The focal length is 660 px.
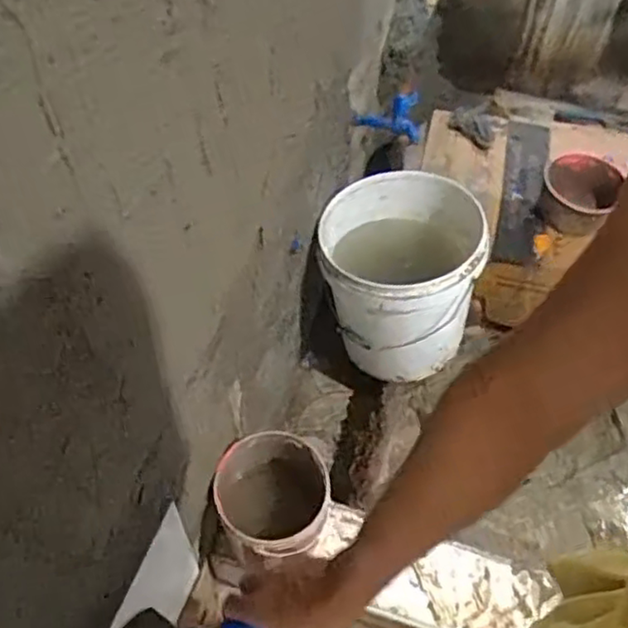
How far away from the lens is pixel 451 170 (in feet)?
4.56

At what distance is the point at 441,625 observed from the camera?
1074 mm

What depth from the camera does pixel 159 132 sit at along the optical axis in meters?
0.53

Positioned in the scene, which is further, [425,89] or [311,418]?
[425,89]

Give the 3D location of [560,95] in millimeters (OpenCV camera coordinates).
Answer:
(720, -637, 1965)

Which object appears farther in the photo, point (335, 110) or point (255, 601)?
point (335, 110)

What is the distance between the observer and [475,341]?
1.46 meters

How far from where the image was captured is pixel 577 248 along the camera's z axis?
1.30 metres

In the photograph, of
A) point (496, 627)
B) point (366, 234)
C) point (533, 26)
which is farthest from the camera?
point (533, 26)

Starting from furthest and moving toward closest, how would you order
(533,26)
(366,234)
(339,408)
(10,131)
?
(533,26), (339,408), (366,234), (10,131)

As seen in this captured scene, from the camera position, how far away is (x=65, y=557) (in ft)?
2.05

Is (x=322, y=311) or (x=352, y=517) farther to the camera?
(x=322, y=311)

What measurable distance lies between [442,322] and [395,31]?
0.61 meters

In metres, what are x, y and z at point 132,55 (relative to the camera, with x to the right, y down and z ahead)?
(-0.127, -0.180, 0.469)

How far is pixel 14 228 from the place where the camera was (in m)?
0.39

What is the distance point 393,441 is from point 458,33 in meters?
1.16

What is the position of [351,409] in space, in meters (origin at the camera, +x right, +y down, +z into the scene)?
(0.081, 0.205, 1.417)

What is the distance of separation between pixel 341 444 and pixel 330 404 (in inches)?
3.92

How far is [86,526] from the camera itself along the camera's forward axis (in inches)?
25.05

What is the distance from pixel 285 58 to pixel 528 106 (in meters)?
1.35

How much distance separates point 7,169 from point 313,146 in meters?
0.69

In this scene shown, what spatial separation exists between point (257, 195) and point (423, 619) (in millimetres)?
746

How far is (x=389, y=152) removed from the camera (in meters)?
1.58
